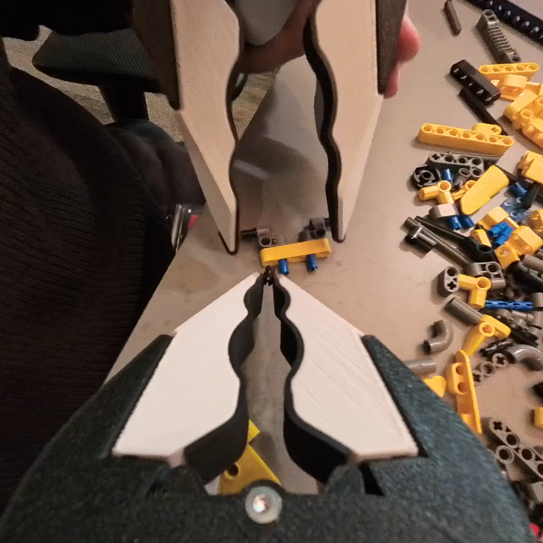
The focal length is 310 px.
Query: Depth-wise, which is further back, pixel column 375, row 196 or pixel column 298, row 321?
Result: Pixel column 375, row 196
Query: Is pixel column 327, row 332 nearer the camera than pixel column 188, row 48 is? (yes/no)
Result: Yes
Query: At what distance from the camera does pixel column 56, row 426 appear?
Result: 20.4 centimeters
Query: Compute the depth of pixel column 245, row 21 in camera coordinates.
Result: 15.9 centimeters
